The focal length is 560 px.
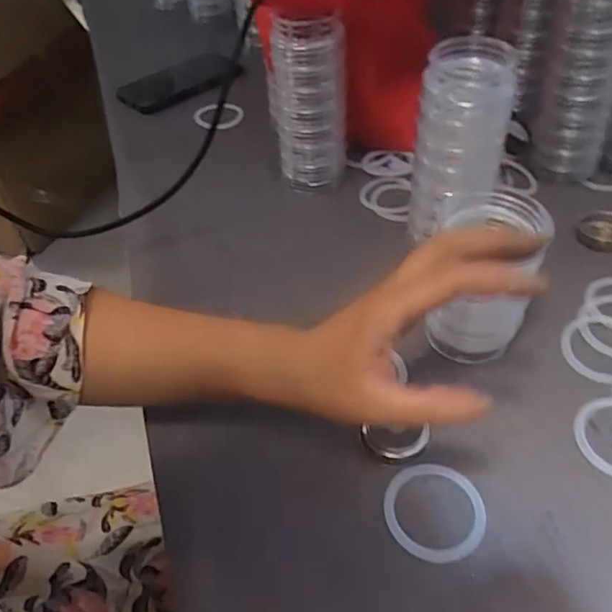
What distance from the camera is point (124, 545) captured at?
1.467 feet

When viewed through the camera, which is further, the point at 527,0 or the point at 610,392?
the point at 527,0

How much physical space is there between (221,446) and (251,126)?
0.482m

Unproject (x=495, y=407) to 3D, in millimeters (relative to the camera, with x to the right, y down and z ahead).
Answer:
(130, 70, 385)

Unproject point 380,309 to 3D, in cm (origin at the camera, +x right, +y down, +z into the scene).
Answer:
(3.5, 0.2, 26.6)

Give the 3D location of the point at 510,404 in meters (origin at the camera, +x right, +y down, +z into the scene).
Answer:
(0.141, 0.068, 0.386)

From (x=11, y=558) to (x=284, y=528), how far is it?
22.1 cm

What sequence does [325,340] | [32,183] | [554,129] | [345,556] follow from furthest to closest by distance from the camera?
[32,183]
[554,129]
[345,556]
[325,340]

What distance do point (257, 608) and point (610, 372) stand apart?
28.4cm

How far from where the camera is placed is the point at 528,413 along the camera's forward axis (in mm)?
380

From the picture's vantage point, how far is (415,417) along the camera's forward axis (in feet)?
0.854

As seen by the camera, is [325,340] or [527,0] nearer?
[325,340]

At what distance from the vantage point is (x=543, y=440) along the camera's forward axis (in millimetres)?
366

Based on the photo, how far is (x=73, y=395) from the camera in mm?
335

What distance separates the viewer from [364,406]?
26.8 cm

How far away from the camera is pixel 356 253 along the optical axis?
621 mm

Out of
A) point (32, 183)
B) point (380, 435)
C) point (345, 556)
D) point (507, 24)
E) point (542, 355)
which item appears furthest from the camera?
point (32, 183)

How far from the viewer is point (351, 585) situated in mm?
314

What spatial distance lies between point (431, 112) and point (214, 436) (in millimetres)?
284

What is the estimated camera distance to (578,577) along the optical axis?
306 mm

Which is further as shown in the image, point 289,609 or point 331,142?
point 331,142

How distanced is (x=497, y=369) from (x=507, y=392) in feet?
0.062

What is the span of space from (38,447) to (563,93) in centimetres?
52.7
